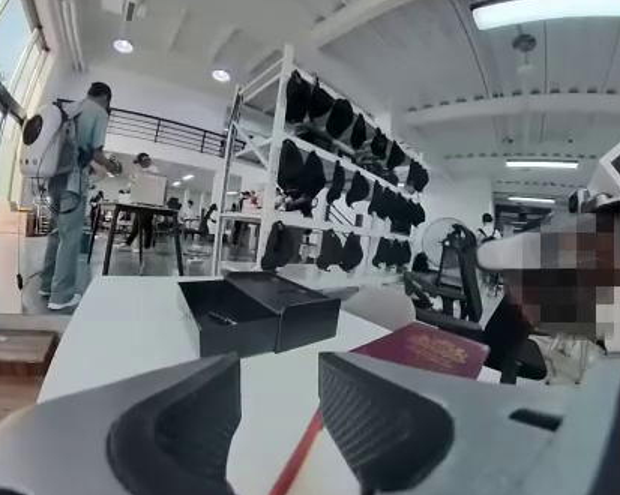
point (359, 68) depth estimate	212.2 centimeters
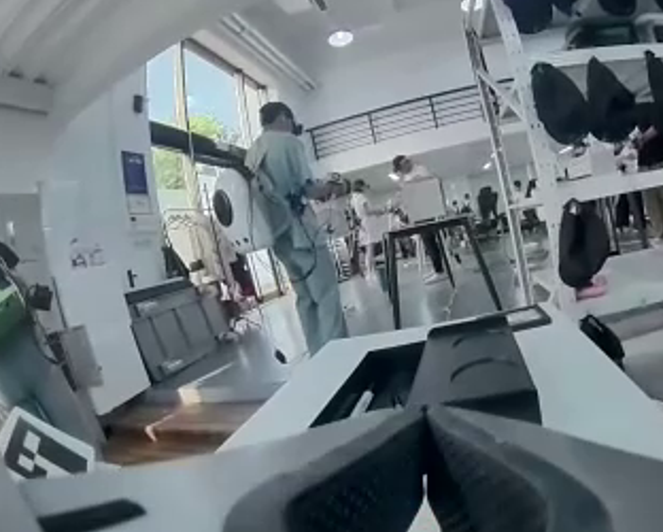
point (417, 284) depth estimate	347.7 centimeters
